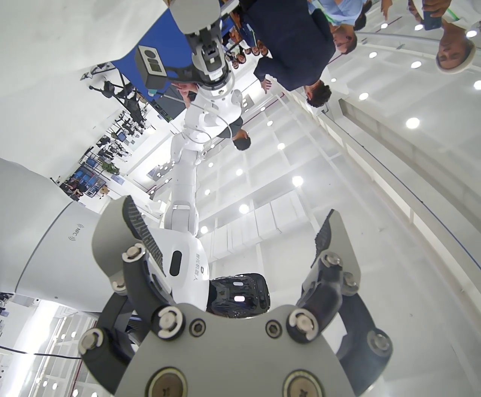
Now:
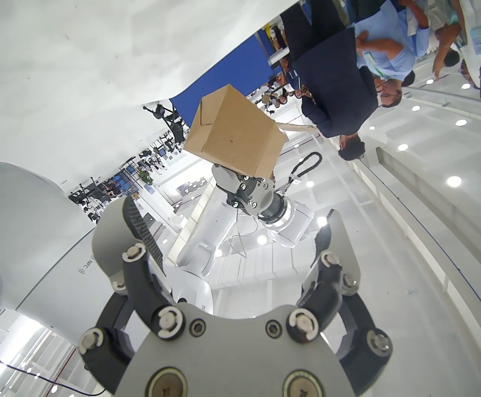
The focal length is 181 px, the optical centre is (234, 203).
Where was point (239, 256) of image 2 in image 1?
[225, 228]
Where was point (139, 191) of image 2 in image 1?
[107, 183]
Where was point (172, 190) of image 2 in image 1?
[143, 177]
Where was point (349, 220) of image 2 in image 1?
[321, 175]
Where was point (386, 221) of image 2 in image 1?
[353, 170]
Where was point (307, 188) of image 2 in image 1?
[279, 151]
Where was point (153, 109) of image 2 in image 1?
[101, 88]
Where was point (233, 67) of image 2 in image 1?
hidden
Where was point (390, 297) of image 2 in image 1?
[364, 236]
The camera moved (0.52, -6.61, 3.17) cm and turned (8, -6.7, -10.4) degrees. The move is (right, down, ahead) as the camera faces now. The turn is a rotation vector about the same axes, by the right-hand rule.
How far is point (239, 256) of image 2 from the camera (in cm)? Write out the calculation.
In image 1: (225, 228)
Lens distortion: small
Corrected for the turn = (225, 228) rotated by (-8, 6.7, 10.4) degrees = (239, 254)
Shift in y = 254 - 256 = -2 px, too small to triangulate
Depth by eye: about 636.7 cm
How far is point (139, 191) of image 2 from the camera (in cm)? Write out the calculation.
In image 1: (107, 183)
Lens distortion: small
Corrected for the turn = (107, 183) rotated by (-8, 6.7, 10.4) degrees = (141, 190)
Shift in x = 141 - 139 = 2 px, too small to triangulate
Depth by eye: about 706.0 cm
